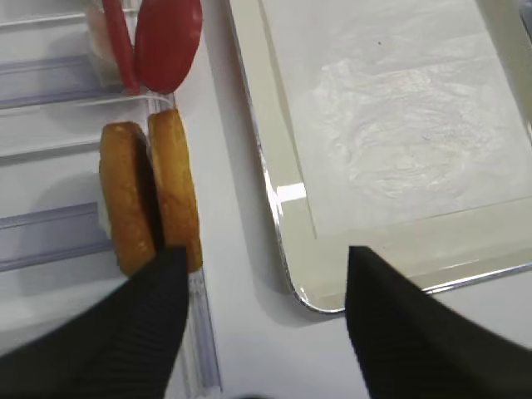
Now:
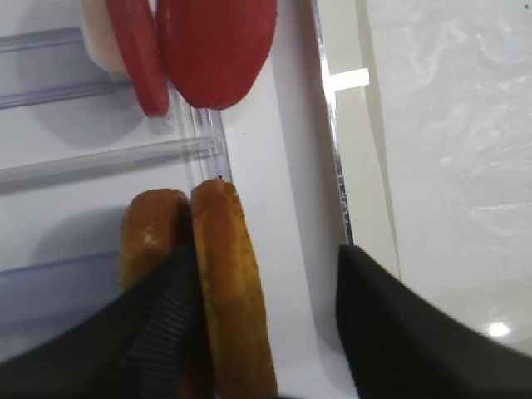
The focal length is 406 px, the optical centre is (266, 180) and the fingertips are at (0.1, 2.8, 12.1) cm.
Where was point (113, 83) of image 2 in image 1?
[102, 89]
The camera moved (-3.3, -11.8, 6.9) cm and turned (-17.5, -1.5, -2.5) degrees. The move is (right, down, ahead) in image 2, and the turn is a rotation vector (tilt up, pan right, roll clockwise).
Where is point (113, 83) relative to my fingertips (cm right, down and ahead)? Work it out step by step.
Same point in image 1: (102, 89)
Lens distortion: small
With the camera's turn undone = (102, 89) rotated by (17.5, 1.5, 2.5) degrees = (101, -62)
Parallax in y = -62 - 83 = -145 px
Pixels from centre = -62 - 180 = -242 px
Depth = (focal length * move down - pixels from centre * move ahead) / parallax = (406 * (-11.8) - (-242) * 6.9) / (-145) = (-4790.8 - (-1669.8)) / (-145) = -3121 / (-145) = 21.5 cm
Right of the camera = (x - centre x) * depth / focal length = (113 - 266) * 21.5 / 406 = -8.1 cm
Down from the camera = (y - centre y) * depth / focal length = (83 - 180) * 21.5 / 406 = -5.1 cm
Offset = (right, down, depth) - fingertips = (-8.1, -5.1, 21.5) - (0.1, 2.8, 12.1) = (-8.2, -7.9, 9.4) cm
Would closing now pinch that exact spot? no
